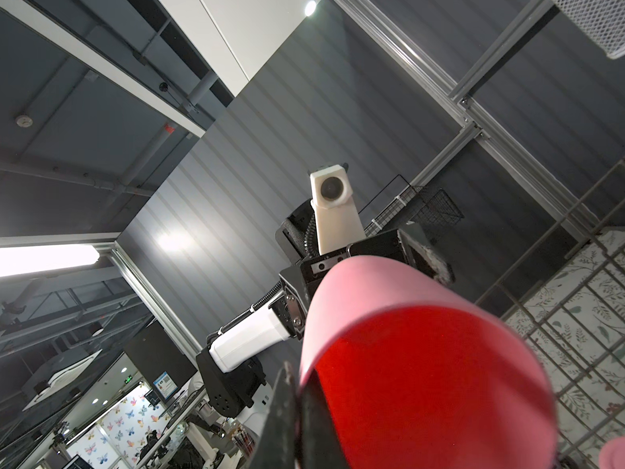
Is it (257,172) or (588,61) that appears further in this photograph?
(257,172)

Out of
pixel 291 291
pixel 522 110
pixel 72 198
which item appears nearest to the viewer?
pixel 291 291

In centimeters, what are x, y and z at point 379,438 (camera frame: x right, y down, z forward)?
(2.8, 8.1, 11.7)

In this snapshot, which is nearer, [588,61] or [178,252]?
[588,61]

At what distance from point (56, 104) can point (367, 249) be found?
305.1 centimetres

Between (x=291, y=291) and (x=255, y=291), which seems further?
(x=255, y=291)

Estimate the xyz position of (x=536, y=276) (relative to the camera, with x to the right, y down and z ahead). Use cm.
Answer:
(60.3, 10.4, 75.4)

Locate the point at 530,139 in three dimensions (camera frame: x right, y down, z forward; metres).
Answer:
(0.533, -0.219, 0.678)

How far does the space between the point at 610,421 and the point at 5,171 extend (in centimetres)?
345.5

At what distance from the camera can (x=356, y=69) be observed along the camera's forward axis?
77.7 centimetres

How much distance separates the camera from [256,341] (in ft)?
1.426

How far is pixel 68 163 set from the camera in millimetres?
2454

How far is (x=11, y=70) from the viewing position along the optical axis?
1760mm

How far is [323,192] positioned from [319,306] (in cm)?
15.0

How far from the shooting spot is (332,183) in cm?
24.5

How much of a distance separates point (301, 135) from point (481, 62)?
17.78 inches

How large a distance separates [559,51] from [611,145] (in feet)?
0.683

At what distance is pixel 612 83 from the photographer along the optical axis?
0.463 m

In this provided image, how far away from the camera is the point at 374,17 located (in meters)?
0.738

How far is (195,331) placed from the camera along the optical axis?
2.731 feet

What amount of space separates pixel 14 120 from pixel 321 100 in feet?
8.825

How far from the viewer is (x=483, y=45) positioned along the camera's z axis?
0.582 meters

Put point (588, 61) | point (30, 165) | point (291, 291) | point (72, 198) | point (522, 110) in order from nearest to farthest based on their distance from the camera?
point (291, 291) → point (588, 61) → point (522, 110) → point (30, 165) → point (72, 198)
